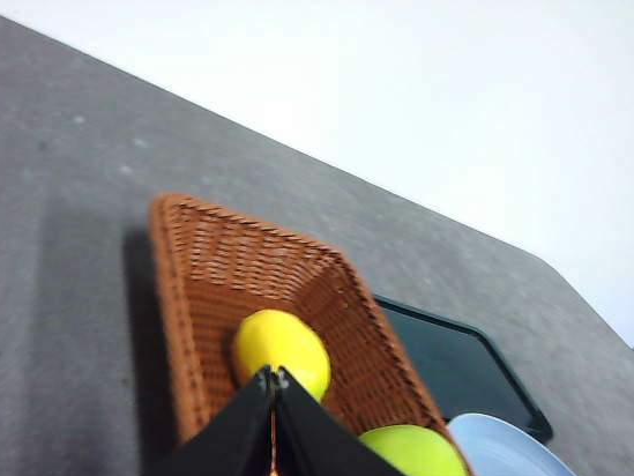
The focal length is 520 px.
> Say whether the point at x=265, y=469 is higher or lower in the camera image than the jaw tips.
lower
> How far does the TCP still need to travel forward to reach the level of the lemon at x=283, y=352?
about 170 millimeters
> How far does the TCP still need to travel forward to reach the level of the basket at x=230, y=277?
about 293 millimeters
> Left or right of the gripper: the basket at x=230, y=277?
left
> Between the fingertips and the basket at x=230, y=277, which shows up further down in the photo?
the fingertips
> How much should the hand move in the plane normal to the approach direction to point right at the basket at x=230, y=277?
left: 36 millimeters; down: 81 millimeters
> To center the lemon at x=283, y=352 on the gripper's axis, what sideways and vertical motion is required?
right: 6 millimeters; down: 84 millimeters
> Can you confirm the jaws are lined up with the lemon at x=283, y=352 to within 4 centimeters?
no
